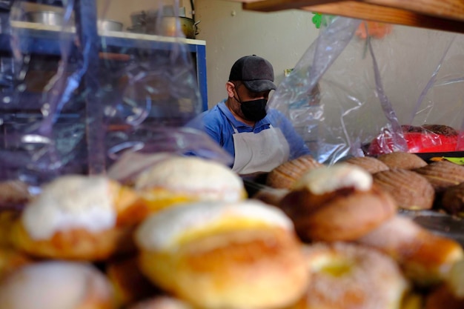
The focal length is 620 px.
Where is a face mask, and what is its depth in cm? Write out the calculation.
Location: (253, 109)
Edges: (233, 98), (266, 112)
Size in pixels = sqrt((266 - 233)**2 + (112 - 98)**2) = 36 px
Real size ~ 16.9 cm
Distance = focal length * real size / size in pixels = 620 * 16.9 / 36 = 291.1 cm
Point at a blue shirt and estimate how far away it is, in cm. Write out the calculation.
Location: (227, 122)
Edges: (191, 121), (304, 141)
Size in pixels = sqrt((304 - 191)**2 + (141 - 121)**2) = 115 px
Real size ~ 56.2 cm
Distance = focal length * real size / size in pixels = 620 * 56.2 / 115 = 303.0 cm
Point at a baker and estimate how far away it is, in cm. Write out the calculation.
Location: (251, 120)
Edges: (233, 64), (266, 172)
Size in pixels = sqrt((266 - 233)**2 + (172 - 64)**2) = 113 px
Real size ~ 54.1 cm
Distance = focal length * real size / size in pixels = 620 * 54.1 / 113 = 296.8 cm
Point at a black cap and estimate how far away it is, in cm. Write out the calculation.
Location: (253, 73)
Edges: (233, 65), (276, 87)
Size in pixels = sqrt((276 - 233)**2 + (87 - 65)**2) = 48 px
Real size ~ 23.0 cm
Distance = focal length * real size / size in pixels = 620 * 23.0 / 48 = 297.1 cm
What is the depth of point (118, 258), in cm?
146.9
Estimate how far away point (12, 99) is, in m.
1.742
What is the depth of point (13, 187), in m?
1.586
